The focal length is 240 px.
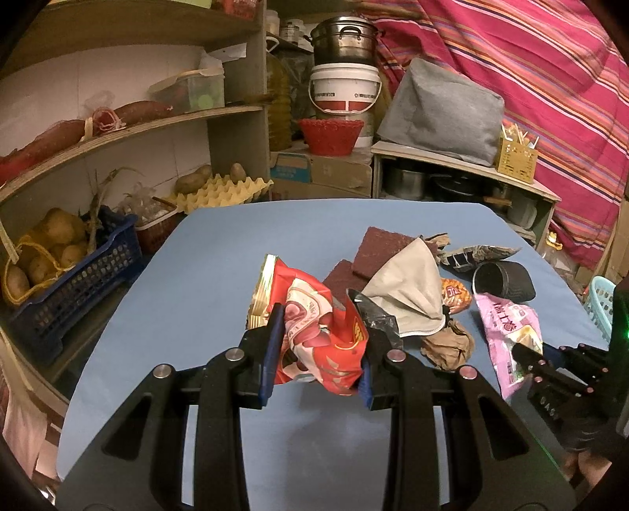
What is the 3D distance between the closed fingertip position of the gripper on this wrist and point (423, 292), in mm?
117

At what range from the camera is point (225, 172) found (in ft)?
2.75

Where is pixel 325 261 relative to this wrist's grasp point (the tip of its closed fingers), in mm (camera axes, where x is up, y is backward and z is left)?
(19, -195, -15)

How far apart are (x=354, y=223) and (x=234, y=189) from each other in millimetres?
468

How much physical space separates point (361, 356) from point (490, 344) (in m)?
0.19

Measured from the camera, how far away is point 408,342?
213mm

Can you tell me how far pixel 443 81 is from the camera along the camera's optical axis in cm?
62.4

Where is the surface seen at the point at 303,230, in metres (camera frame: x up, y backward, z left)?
(0.031, -0.392, 0.017)

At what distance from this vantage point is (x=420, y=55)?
2.466 ft

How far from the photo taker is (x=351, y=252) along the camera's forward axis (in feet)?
1.12

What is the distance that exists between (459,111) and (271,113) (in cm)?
68.7

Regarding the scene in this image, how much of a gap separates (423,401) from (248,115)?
33.10 inches

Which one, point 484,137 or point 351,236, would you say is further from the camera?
point 484,137

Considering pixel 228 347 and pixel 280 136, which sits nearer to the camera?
pixel 228 347

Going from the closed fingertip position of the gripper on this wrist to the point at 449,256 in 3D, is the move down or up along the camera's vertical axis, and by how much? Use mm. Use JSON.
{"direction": "up", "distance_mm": 26}

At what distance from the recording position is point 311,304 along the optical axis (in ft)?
0.38

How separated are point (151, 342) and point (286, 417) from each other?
0.550 ft

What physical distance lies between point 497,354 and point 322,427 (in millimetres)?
174

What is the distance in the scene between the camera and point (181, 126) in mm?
654

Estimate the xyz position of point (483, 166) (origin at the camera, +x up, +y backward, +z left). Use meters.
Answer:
(0.302, -0.685, -0.612)

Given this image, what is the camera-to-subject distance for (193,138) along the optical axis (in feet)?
2.39

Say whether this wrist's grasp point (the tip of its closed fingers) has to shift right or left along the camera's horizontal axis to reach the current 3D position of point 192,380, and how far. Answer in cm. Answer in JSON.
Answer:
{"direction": "left", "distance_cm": 4.1}

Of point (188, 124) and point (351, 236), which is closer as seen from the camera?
point (351, 236)

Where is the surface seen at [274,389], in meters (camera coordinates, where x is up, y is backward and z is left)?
(-0.118, -0.179, 0.033)

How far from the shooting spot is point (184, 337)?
21.9 cm

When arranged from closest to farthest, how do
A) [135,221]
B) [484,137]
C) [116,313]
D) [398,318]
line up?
[398,318] → [116,313] → [135,221] → [484,137]

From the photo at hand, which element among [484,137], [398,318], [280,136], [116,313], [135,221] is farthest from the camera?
[280,136]
